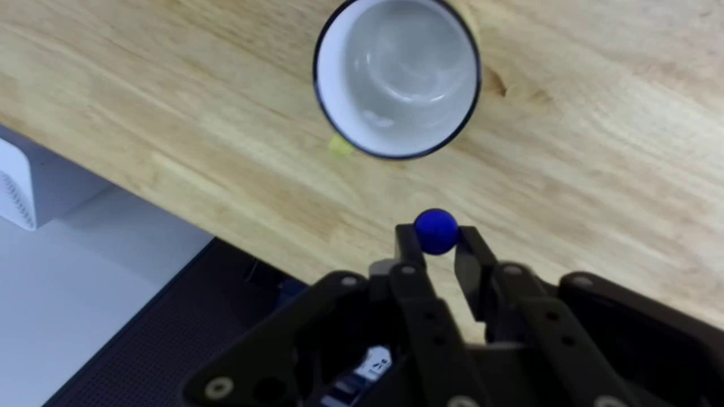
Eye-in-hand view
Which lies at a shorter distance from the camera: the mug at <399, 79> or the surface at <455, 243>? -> The surface at <455, 243>.
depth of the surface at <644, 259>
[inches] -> 13.4 in.
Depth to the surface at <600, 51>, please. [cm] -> 27.2 cm.
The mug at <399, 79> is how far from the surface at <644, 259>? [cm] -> 24.7 cm.
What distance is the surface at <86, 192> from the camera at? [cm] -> 115.9 cm.
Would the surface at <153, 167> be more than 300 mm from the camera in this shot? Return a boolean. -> True
